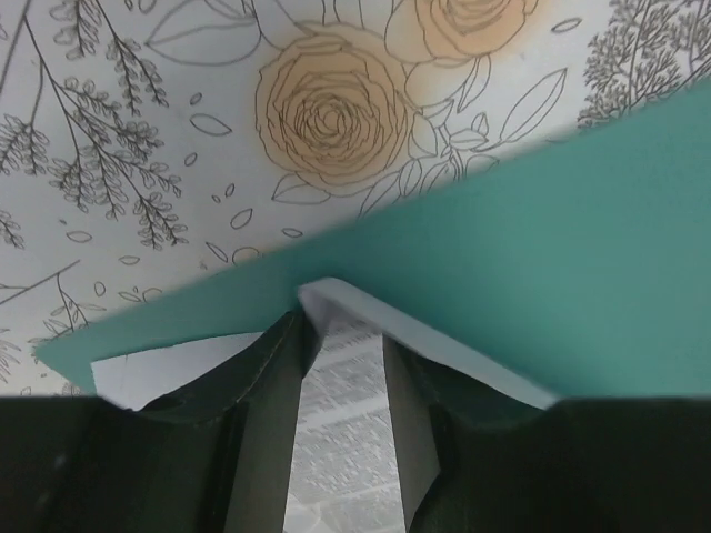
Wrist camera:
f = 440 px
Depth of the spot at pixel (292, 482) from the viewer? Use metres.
0.221
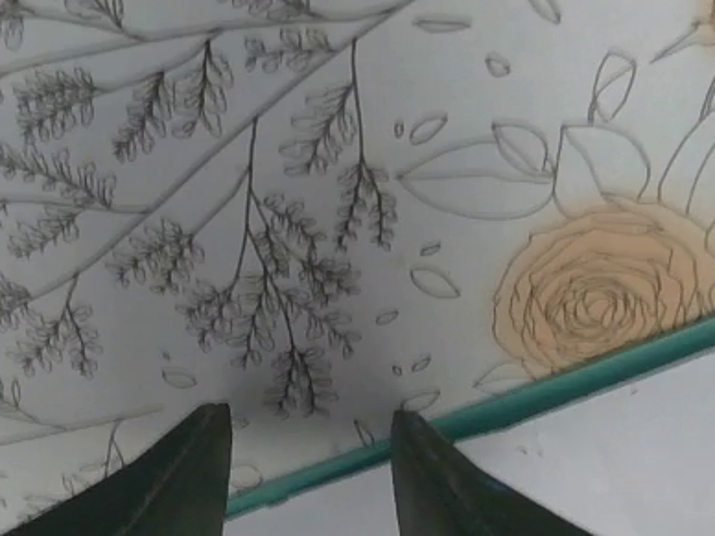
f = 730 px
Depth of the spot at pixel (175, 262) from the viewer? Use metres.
0.135
